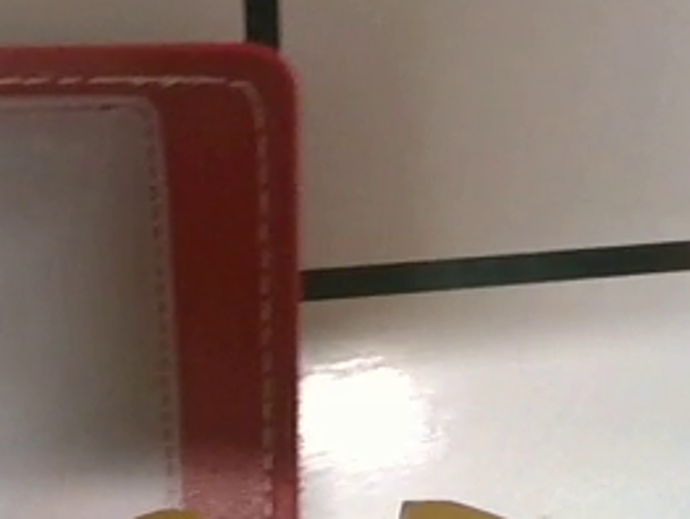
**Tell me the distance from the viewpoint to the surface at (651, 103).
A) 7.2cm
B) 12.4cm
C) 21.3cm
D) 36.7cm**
B

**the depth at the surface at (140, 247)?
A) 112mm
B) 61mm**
A

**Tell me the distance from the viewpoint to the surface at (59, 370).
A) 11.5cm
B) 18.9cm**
A

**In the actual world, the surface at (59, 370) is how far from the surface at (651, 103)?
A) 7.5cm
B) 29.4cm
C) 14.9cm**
A

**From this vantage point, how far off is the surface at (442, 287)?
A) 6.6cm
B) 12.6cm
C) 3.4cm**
B

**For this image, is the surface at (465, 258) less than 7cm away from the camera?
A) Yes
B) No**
B

